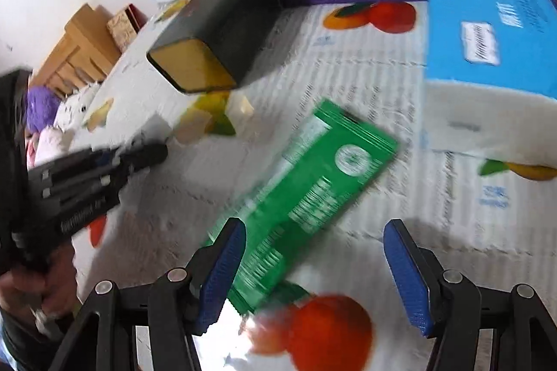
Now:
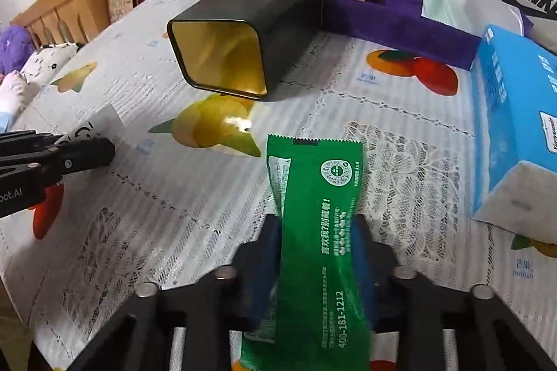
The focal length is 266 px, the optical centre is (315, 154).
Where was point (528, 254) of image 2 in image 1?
[503, 180]
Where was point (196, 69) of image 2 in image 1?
[183, 80]
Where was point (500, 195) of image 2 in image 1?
[433, 120]
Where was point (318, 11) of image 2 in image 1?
out of view
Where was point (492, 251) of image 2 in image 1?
[453, 180]
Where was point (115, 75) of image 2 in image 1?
[130, 103]
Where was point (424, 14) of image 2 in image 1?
out of view
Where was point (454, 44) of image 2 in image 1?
out of view
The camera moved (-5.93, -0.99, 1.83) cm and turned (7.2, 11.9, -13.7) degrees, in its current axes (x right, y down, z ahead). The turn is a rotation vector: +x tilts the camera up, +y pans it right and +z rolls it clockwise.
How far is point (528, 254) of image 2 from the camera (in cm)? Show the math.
In image 1: (503, 180)
Lens distortion: too large to triangulate
Depth by eye ≈ 11.1 cm
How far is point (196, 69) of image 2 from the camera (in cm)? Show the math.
In image 1: (183, 80)
Lens distortion: too large to triangulate
Depth by eye ≈ 18.0 cm
